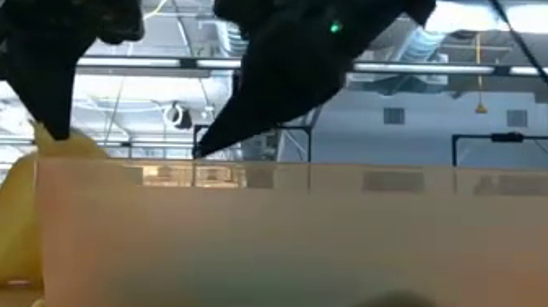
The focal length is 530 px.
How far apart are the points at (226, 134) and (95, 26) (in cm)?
15.8
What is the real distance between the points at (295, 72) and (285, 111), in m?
0.051
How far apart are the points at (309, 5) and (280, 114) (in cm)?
8.9
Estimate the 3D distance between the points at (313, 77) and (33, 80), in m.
0.198
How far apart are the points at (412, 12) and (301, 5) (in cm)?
9.8
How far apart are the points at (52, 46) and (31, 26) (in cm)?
3.0
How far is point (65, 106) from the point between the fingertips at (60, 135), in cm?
2.2
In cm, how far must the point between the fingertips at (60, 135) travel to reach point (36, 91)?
3.6
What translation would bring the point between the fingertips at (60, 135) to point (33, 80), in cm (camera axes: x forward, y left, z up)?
-2.2, 1.1, 3.6
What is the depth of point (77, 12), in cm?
38.2
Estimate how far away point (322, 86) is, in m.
0.333
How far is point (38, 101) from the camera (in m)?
0.383
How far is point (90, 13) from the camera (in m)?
0.423
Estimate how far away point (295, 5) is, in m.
0.392
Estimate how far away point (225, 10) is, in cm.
41.0
